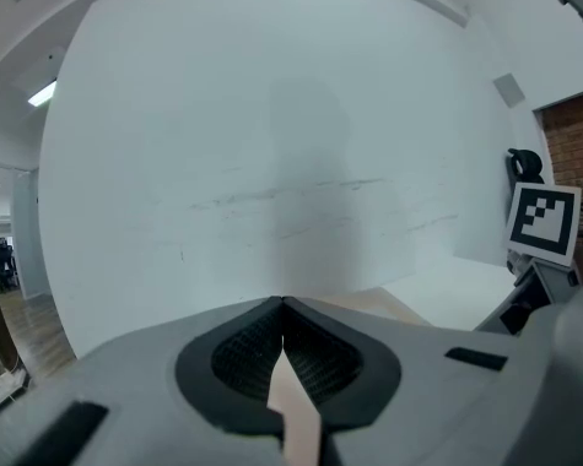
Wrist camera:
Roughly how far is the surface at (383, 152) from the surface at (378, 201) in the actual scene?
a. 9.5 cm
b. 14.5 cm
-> b.
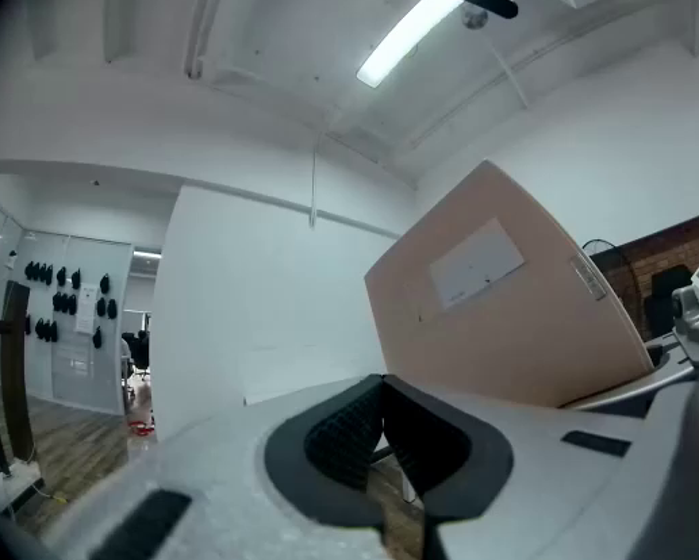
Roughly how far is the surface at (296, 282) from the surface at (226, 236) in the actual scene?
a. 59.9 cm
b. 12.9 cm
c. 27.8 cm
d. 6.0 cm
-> a.
